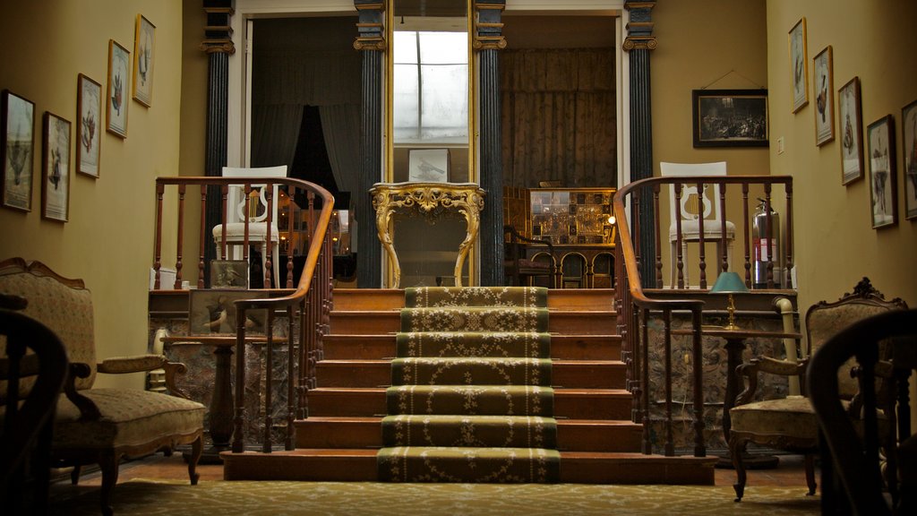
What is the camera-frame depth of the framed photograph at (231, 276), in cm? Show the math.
Edges: (209, 274), (248, 274)
Physical size across the line of sight ≈ 26.9 cm
Size in the image = 248 - 209 = 39 px
Focal length ≈ 970 px
Depth = focal length · physical size / size in the image = 970 · 26.9 / 39 = 669.1 cm
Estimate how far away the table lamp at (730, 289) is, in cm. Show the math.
Edges: (740, 277), (726, 328)
Physical size across the line of sight ≈ 34.8 cm
Size in the image = √((740 - 726)² + (328 - 277)²) = 53 px
Depth = focal length · physical size / size in the image = 970 · 34.8 / 53 = 636.9 cm
